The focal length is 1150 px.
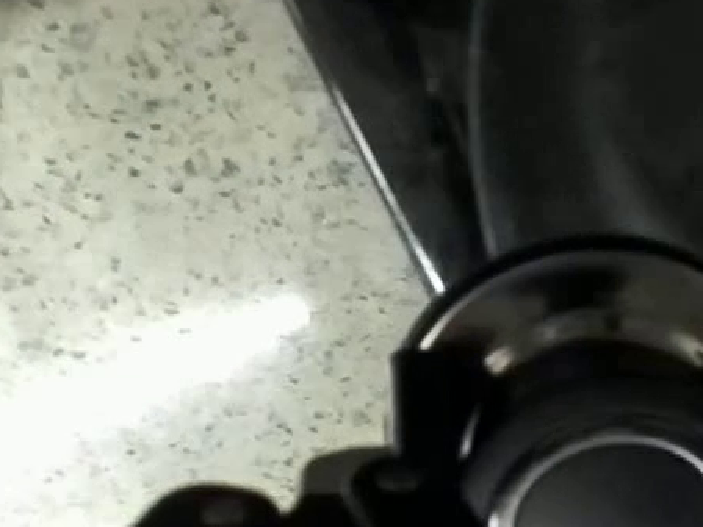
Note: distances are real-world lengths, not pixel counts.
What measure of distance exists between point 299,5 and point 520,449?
138 millimetres

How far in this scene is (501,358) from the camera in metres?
0.158

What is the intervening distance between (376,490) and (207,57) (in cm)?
21.5

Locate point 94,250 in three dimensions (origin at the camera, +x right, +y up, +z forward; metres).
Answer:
(-0.076, 0.003, 0.346)

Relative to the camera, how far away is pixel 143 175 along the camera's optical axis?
33.5 cm

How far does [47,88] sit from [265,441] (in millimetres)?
137

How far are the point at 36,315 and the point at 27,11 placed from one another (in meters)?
0.094

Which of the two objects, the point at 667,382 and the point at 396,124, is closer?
the point at 667,382

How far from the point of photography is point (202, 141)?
33.1cm

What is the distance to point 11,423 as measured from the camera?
0.374m

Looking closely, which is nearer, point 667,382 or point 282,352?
point 667,382

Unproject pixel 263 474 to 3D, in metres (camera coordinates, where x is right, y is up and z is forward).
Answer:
(-0.030, -0.073, 0.393)

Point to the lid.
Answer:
[581,97]

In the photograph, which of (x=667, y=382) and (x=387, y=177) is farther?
(x=387, y=177)

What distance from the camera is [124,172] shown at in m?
0.334

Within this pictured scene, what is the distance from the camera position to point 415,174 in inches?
10.75

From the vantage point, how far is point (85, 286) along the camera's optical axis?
13.84 inches

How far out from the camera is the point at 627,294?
15.8cm
